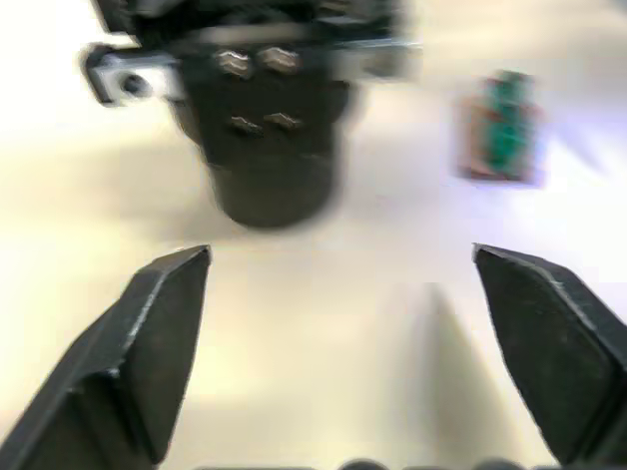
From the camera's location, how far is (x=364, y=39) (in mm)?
82

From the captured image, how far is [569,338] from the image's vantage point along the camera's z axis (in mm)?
66

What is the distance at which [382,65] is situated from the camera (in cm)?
8.6

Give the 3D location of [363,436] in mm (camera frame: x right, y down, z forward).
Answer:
(12, 49, 94)

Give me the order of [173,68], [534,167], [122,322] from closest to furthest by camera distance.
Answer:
[122,322]
[173,68]
[534,167]

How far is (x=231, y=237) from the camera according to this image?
131mm

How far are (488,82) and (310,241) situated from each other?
120 millimetres

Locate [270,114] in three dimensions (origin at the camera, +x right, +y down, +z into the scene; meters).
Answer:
(-0.010, -0.028, 0.090)

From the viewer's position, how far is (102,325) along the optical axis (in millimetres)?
63

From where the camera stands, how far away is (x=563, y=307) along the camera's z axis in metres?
0.067

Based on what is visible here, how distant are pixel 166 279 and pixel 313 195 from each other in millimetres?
65

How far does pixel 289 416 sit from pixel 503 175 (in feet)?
0.377

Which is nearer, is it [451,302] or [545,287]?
[545,287]

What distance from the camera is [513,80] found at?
17.6 centimetres

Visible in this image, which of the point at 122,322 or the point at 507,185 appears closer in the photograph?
the point at 122,322

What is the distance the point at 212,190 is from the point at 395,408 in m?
0.096

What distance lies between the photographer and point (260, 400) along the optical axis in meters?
0.096
